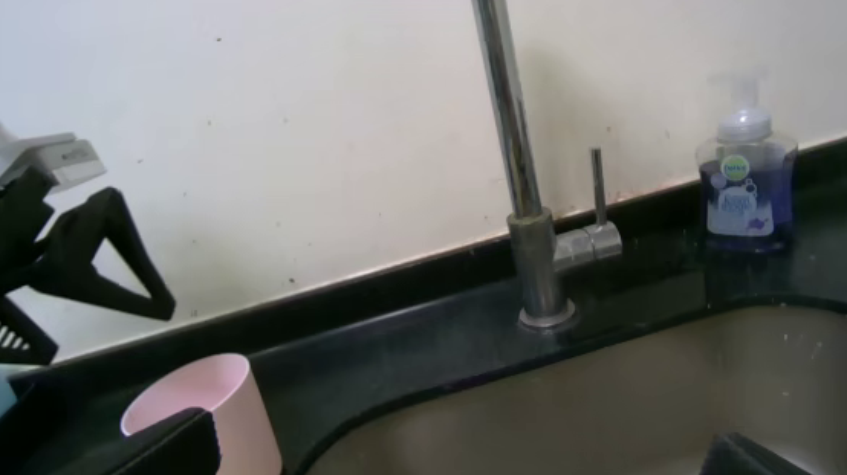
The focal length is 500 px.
1. find the forward offset of the pink cup @ x=211, y=384 from the fingertips along the tool axis
(in m) Answer in JSON.
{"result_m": 0.189}
2. Where's the pink cup @ x=211, y=384 relative to the claw, left or right? Answer in JSON.
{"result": "left"}
